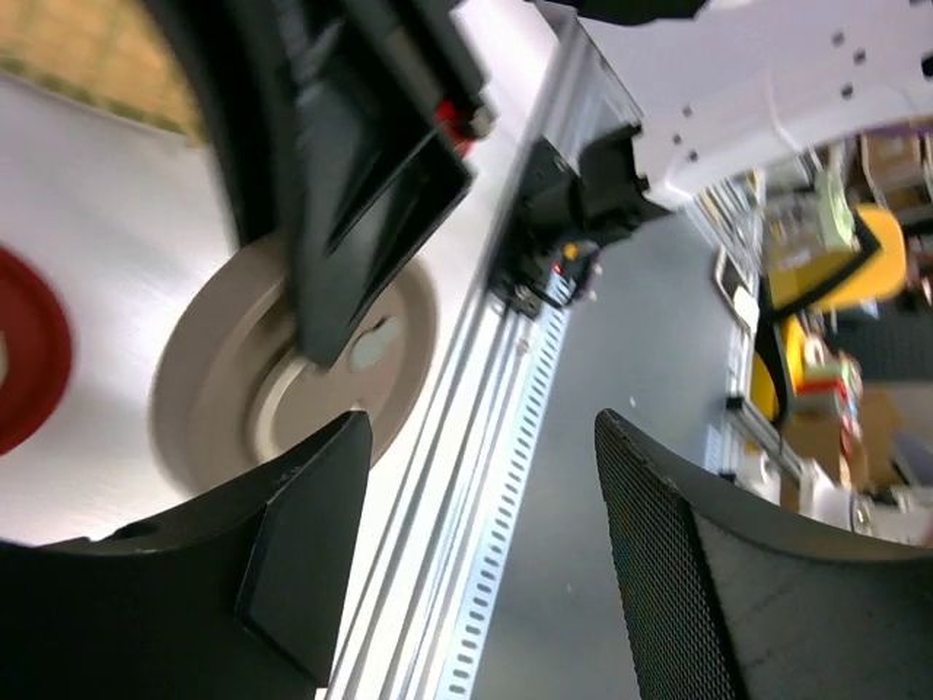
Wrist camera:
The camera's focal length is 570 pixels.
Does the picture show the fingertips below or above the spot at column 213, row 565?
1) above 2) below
1
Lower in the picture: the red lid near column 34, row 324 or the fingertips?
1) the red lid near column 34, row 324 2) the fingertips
2
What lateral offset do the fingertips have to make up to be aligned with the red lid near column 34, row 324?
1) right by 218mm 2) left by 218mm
2
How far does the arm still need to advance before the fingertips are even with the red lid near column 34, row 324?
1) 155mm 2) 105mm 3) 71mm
2
